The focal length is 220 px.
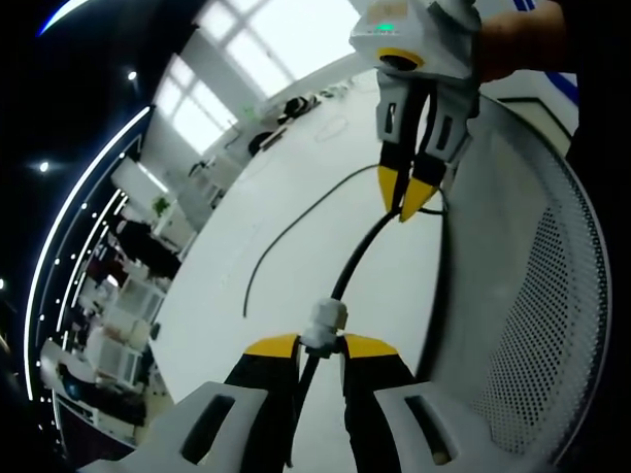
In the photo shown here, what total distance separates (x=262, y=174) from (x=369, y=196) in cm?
70.6

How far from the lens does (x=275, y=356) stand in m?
0.080

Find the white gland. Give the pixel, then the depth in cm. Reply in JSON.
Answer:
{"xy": [323, 319], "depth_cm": 11.0}

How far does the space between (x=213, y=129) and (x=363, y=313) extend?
361.9cm

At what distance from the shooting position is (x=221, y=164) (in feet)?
9.713

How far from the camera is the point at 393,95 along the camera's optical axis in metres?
0.138

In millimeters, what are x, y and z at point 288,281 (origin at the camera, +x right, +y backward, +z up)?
(-63, -488, -104)

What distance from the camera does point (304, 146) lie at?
3.115 feet

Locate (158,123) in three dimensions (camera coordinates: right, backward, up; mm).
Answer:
(-3076, -2994, 2206)

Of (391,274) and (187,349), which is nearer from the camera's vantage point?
(391,274)

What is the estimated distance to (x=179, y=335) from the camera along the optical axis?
0.635 meters

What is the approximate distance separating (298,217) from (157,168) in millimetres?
5373

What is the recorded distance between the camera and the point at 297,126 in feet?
4.182

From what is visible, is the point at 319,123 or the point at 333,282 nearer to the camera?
the point at 333,282

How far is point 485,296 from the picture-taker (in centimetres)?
22.7

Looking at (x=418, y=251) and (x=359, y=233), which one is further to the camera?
(x=359, y=233)

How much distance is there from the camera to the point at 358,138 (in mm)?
709

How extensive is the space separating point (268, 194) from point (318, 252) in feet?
1.478
